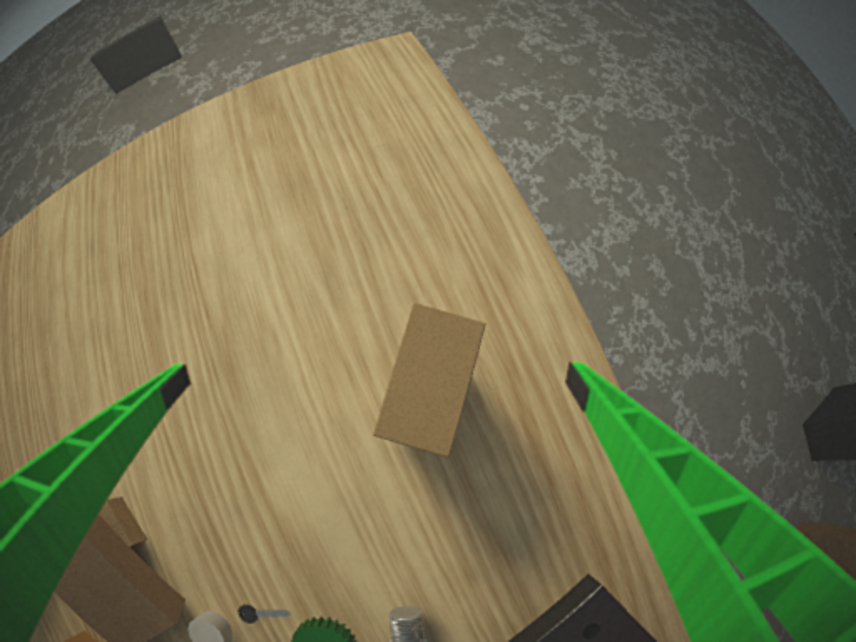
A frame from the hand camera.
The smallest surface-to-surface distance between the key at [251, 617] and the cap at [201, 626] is 0.017 metres.
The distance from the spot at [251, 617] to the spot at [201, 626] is 0.048 metres.
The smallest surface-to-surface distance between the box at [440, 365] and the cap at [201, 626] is 0.239 metres.
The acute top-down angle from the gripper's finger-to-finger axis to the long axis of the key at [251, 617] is 20 deg.
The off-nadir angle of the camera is 14 deg.
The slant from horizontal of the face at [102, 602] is 21 deg.
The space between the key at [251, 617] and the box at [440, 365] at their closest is 0.186 metres.
